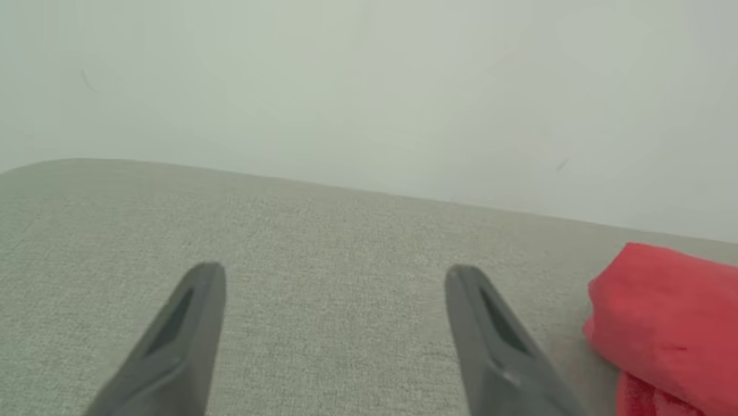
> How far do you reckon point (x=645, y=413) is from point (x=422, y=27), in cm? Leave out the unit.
49.1
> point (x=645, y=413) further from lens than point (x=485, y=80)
Nope
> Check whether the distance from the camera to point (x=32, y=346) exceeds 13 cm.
Yep
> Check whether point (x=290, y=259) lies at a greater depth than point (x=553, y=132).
Nope
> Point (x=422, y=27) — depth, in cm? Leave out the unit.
64.1
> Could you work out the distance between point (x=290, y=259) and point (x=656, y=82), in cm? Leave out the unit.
52.5
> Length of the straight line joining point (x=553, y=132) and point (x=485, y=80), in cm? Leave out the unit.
10.8
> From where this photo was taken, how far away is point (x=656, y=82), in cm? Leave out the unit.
67.4
